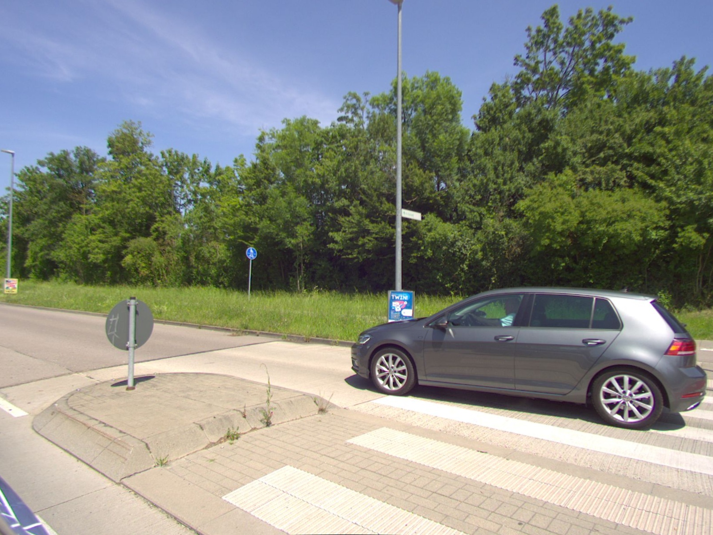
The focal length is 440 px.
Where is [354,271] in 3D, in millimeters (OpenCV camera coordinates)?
(-104, 206, 25292)

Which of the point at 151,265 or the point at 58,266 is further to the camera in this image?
the point at 58,266

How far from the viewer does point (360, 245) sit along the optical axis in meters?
21.7

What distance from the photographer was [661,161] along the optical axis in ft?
60.9

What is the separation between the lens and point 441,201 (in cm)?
2120

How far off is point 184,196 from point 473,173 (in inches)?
1136

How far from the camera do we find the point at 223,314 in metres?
14.9

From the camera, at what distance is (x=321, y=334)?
11765 millimetres

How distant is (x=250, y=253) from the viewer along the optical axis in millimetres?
23194

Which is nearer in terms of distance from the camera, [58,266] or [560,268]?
[560,268]

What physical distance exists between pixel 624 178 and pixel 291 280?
18.2 metres

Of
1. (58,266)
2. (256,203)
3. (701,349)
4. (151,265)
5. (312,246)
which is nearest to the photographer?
(701,349)

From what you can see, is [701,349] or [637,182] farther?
[637,182]

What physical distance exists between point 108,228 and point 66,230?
60.6 feet

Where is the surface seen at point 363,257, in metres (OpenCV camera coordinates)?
(0.37, -0.52, 22.62)

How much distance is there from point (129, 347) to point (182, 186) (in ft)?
123

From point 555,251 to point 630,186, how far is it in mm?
5173

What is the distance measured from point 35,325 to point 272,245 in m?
13.4

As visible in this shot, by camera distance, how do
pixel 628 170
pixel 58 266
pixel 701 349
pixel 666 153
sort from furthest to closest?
pixel 58 266, pixel 628 170, pixel 666 153, pixel 701 349

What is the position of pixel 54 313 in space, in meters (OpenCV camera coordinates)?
(-13.36, 1.99, 19.44)

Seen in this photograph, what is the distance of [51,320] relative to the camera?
55.0 feet

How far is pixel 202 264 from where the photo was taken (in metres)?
36.4

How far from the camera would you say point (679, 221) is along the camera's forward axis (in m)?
16.5
